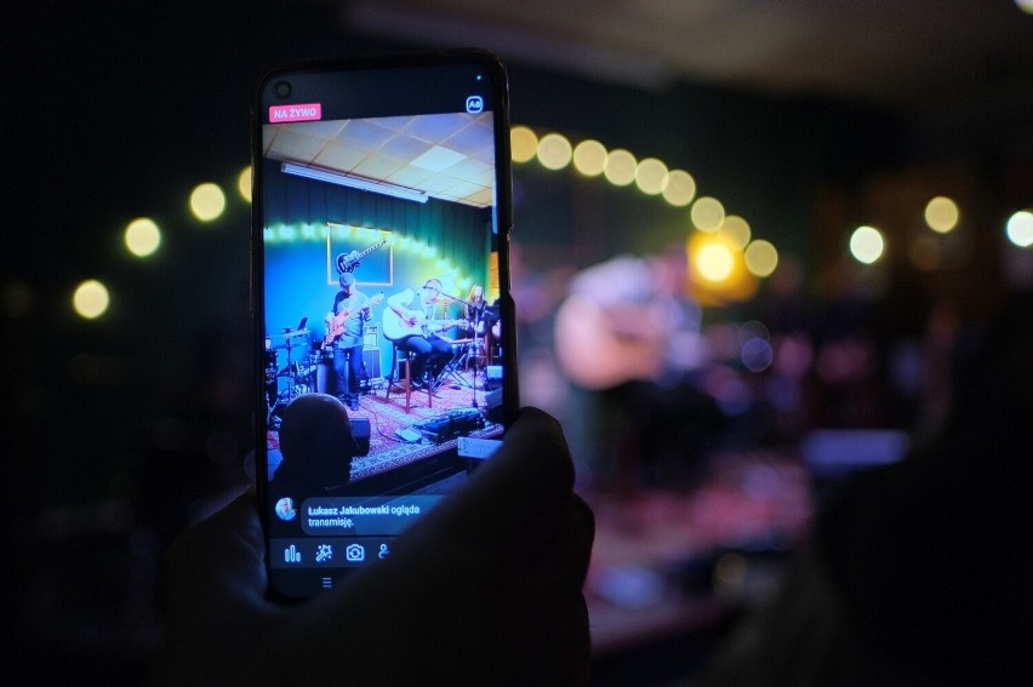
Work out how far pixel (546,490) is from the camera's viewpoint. About 9.0 in from the camera.
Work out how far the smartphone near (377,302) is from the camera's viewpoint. About 10.2 in from the camera.
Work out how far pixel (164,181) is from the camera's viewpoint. About 13.5 in from the camera.
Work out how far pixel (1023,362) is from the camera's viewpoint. About 11.5 in from the camera.
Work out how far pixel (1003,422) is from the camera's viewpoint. About 11.8 in from the camera.
